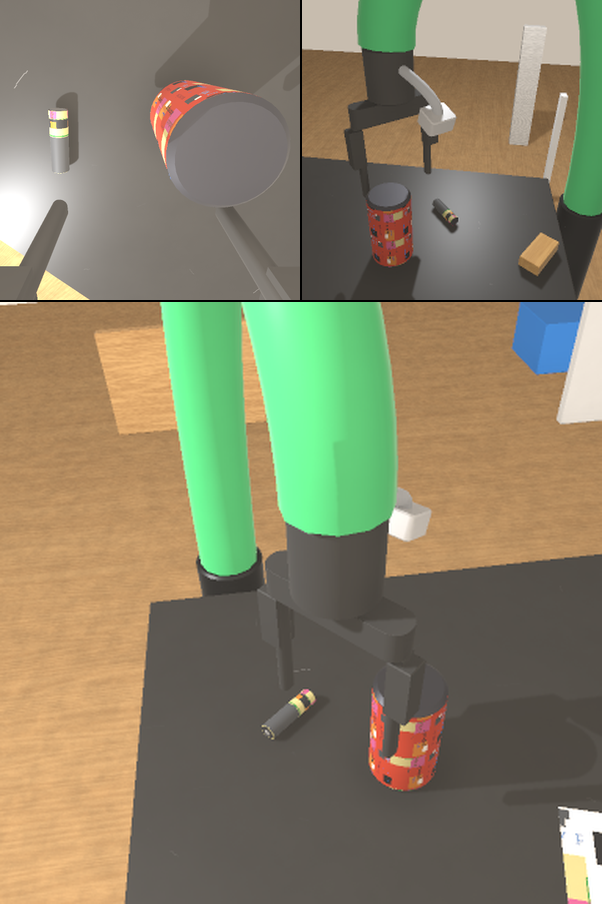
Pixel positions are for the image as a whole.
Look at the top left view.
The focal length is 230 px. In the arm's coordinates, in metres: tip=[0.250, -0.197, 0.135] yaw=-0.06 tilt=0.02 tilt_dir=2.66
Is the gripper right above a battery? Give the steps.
Battery: pixel (59, 139)
Going straight down, the gripper lands at: (138, 159)
Error right in the image ~ -0.079 m
Error up in the image ~ 0.027 m
Image right, in the arm's axes = (cos(yaw), sin(yaw)) = (cos(-0.06), sin(-0.06)) = (0.998, -0.060)
Image up, in the arm's axes = (-sin(yaw), cos(yaw)) = (0.060, 0.998)
Move = error right * image right + error up * image up = -0.079 * (0.998, -0.060) + 0.027 * (0.060, 0.998) = (-0.077, 0.032) m
Target = tip + move = (0.250, -0.197) + (-0.077, 0.032) = (0.173, -0.165) m
Length of the move = sqrt((-0.077)**2 + 0.032**2) = 0.083 m
Lined up (within 0.02 m)? 0.083 >= 0.02, so no
